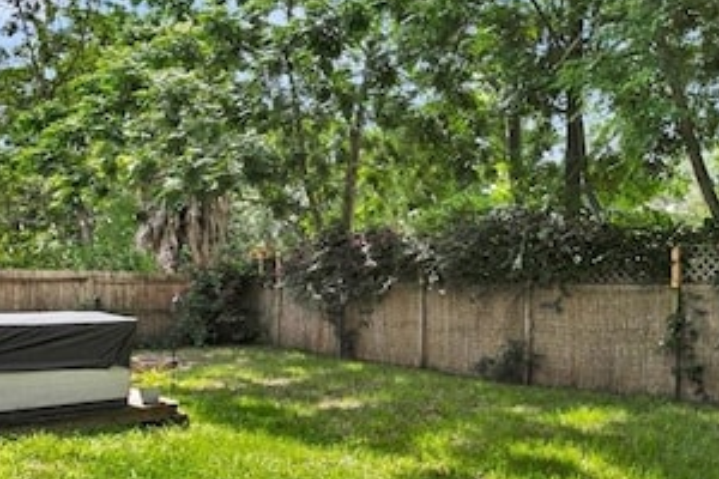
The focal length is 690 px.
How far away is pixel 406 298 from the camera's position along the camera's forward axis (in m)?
9.56

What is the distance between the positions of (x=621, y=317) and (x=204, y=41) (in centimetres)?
700

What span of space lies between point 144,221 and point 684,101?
829 centimetres

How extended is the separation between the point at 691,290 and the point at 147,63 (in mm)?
8438

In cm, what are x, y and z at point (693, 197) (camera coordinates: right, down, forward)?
(936, -115, 1847)

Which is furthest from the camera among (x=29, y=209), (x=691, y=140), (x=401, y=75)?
(x=29, y=209)

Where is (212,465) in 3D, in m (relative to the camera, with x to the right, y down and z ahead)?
(-0.94, 1.48, 4.48)

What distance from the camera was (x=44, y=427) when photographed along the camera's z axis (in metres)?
5.66

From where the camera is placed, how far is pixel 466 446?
492 cm

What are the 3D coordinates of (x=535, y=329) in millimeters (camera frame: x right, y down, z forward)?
(2128, 1084, 7988)

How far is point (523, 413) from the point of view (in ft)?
20.0

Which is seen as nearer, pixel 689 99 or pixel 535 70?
pixel 689 99

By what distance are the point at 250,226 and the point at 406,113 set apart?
814 centimetres

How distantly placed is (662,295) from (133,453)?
5.32 metres

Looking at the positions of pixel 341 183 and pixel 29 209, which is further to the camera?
pixel 29 209

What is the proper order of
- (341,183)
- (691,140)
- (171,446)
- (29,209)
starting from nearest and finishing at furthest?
(171,446)
(691,140)
(341,183)
(29,209)

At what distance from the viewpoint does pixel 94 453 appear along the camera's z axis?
4.78m

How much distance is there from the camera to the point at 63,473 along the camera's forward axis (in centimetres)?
433

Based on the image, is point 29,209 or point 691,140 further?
point 29,209

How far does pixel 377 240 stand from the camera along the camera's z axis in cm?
981

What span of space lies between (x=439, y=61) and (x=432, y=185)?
2556mm

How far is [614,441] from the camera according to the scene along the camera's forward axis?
4922mm

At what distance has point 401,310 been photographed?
9.61 meters
